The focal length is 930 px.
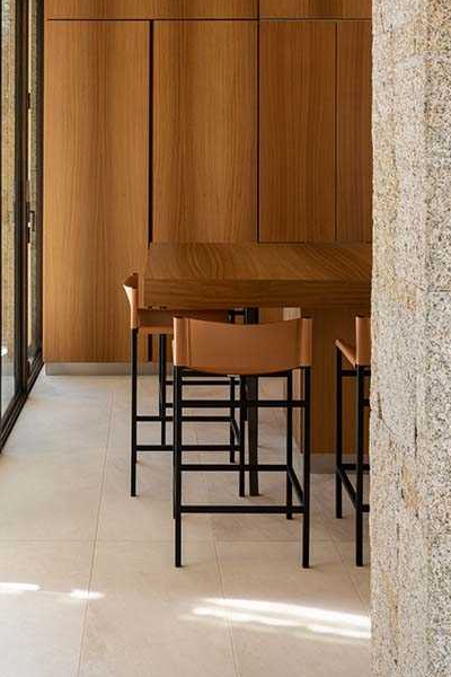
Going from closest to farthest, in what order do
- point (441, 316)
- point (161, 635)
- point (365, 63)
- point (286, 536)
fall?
point (441, 316) < point (161, 635) < point (286, 536) < point (365, 63)

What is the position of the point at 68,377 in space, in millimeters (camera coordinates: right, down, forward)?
(-995, 237, 5951)

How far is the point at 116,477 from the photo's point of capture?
4117 millimetres

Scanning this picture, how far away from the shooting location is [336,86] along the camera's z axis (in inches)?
227

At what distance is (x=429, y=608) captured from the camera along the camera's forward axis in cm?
196

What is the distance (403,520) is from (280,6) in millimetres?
4291

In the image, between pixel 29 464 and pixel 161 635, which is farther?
pixel 29 464

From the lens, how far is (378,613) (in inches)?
93.9

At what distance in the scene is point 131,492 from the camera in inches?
155

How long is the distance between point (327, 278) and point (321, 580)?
1.10 m

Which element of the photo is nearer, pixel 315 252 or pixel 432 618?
pixel 432 618

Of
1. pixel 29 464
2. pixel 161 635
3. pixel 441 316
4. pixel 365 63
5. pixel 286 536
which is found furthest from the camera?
pixel 365 63

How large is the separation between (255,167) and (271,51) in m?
0.74

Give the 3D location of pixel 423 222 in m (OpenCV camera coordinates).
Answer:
(0.39, -0.23, 1.86)

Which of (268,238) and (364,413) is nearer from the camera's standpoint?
(364,413)

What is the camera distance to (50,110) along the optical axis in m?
5.66

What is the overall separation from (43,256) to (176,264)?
1.98m

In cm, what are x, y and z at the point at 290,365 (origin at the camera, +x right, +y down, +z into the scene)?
(22, 8, 324)

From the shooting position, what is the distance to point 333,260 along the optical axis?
13.8 ft

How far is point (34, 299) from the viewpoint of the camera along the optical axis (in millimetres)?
5947

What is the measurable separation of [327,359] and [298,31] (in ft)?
8.22

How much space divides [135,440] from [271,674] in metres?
1.61

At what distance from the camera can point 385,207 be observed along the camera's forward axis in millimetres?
2142
